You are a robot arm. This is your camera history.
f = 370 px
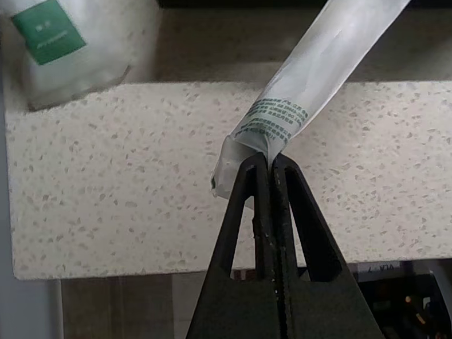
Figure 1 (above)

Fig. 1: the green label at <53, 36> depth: 208 millimeters
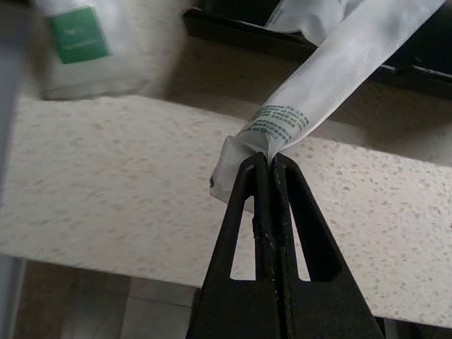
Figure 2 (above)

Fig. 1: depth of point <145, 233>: 239 millimeters
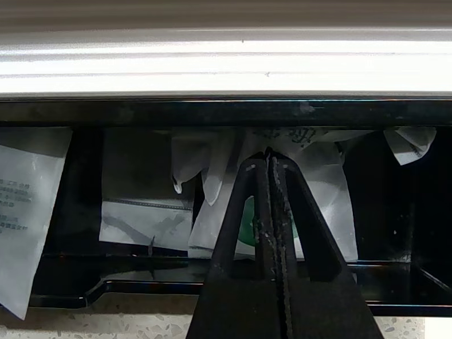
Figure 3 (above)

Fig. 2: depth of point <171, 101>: 253 millimeters
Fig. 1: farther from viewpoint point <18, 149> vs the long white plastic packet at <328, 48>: Point <18, 149>
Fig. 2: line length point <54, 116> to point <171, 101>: 77 millimeters
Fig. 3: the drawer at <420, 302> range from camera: 115 millimeters
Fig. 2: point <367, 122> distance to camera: 261 millimeters
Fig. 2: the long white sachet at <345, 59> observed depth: 144 millimeters
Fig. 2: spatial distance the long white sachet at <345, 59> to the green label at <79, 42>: 153 millimeters
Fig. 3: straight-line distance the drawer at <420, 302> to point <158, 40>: 114 millimeters
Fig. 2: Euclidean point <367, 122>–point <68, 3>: 201 millimeters
